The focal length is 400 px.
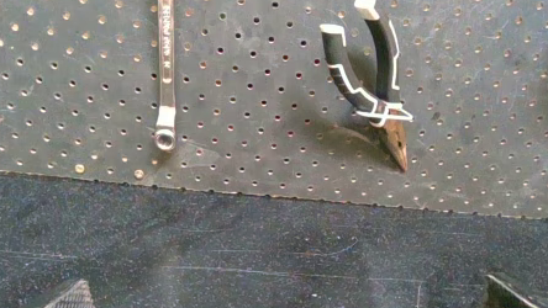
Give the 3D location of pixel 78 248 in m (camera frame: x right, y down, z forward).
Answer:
(-0.144, 0.070, 0.295)

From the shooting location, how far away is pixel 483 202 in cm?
38.7

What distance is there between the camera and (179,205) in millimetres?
350

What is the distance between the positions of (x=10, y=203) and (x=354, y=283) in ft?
0.93

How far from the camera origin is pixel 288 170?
365 millimetres

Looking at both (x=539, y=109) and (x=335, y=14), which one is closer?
(x=335, y=14)

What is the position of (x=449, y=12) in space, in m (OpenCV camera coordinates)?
(0.138, -0.110, 0.310)

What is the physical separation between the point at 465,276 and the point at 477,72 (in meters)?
0.17

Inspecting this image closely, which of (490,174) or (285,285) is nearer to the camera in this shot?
(285,285)

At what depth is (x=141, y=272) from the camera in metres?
0.28

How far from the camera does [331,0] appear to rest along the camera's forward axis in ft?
1.00

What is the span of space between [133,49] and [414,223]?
28.5 centimetres

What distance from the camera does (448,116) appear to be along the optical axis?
0.35 meters

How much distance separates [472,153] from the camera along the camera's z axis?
1.192 ft

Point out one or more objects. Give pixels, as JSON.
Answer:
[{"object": "needle-nose pliers", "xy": [386, 68]}]

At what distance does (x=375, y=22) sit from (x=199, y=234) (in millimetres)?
210

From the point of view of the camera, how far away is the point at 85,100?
33.1cm

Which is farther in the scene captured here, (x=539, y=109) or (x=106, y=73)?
(x=539, y=109)
